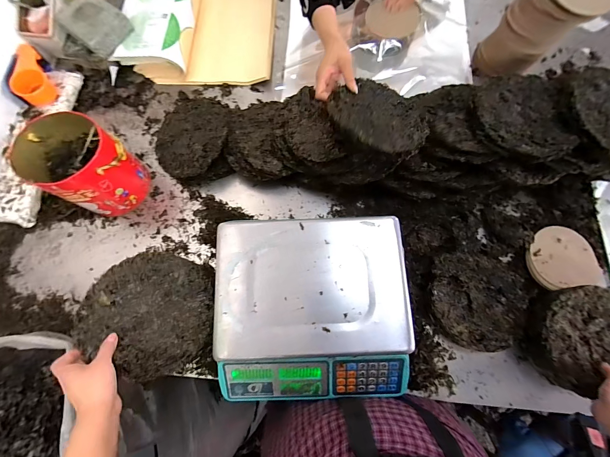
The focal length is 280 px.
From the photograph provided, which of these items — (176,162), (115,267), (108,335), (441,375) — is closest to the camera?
(108,335)

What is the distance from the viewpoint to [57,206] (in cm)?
68.8

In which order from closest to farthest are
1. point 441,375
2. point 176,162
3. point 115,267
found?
point 115,267, point 441,375, point 176,162

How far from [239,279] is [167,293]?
13.1cm

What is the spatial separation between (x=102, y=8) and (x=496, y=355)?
4.122 feet

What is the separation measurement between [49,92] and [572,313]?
1306 millimetres

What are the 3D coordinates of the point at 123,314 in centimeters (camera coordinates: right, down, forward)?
(-29.9, 14.2, 45.8)

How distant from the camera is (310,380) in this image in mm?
487

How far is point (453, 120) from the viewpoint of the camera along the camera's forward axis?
0.557 meters

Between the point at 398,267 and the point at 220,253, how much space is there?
1.033ft

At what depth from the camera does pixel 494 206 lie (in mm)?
694

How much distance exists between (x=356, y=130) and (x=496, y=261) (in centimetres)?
45.7

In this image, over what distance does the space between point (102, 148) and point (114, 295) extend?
0.964 feet

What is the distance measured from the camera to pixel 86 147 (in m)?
0.604

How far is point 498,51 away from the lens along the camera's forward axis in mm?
727

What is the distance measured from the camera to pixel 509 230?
2.100 feet

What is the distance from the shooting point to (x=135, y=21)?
2.434ft

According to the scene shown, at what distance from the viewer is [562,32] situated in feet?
2.002

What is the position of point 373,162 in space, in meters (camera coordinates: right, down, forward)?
(0.147, -0.141, 0.595)

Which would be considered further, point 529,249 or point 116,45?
point 116,45

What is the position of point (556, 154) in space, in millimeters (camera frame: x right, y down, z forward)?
(469, -138, 518)

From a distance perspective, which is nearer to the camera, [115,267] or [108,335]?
[108,335]

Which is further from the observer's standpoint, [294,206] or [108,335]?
[294,206]
